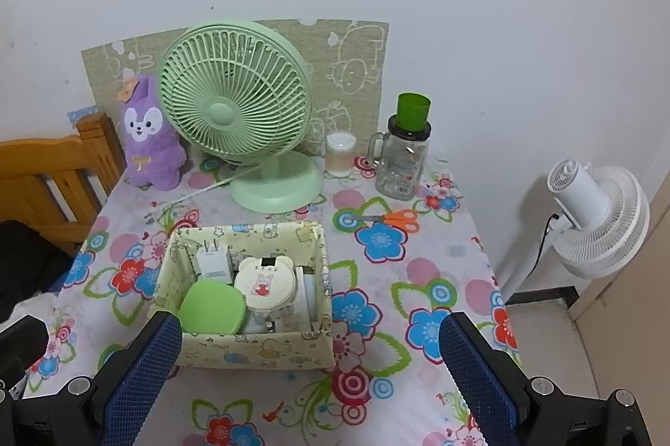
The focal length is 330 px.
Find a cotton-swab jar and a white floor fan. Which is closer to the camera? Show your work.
Cotton-swab jar: pixel (340, 156), depth ≈ 60.0 cm
White floor fan: pixel (594, 215), depth ≈ 53.8 cm
Comparison: 53.8 < 60.0
Closer: white floor fan
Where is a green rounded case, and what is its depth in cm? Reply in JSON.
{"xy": [210, 306], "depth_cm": 37.0}
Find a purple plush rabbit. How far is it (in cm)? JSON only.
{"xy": [150, 140], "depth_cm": 55.0}
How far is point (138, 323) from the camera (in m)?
0.412
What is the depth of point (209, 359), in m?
0.341
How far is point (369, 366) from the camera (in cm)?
37.9
